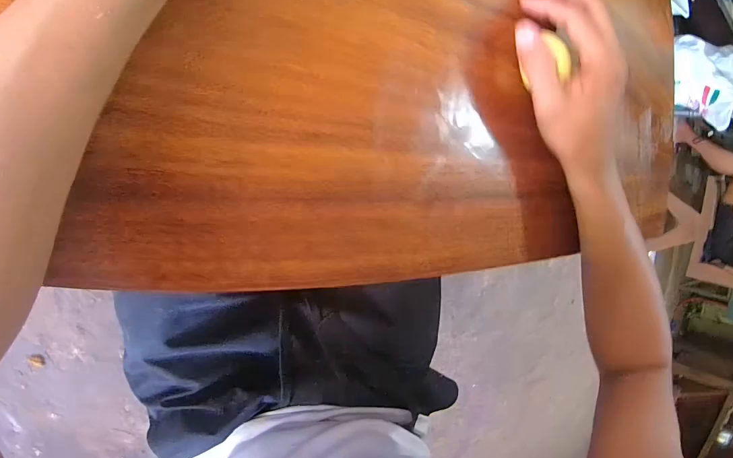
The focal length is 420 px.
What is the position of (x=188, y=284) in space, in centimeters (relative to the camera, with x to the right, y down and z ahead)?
(-8.4, 2.8, 18.4)

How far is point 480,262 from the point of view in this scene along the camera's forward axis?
0.287 metres

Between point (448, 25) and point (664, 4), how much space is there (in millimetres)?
479

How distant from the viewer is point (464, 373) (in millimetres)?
1429

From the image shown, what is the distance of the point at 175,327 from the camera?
34.2 cm

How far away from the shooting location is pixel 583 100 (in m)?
0.244

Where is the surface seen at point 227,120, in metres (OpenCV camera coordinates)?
(-0.063, -0.049, 0.177)

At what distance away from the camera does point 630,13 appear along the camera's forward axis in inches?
14.05

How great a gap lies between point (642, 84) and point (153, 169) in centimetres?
50.4

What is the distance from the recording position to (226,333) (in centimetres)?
37.1

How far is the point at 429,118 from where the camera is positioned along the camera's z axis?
0.239m

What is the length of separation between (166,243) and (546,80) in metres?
0.244

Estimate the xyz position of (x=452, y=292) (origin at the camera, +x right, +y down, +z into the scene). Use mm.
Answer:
(271, 204, 1286)

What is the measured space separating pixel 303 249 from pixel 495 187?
0.142 m

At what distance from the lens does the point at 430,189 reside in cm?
24.7

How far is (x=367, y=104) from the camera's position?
0.703 ft

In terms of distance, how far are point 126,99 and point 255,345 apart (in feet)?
0.928
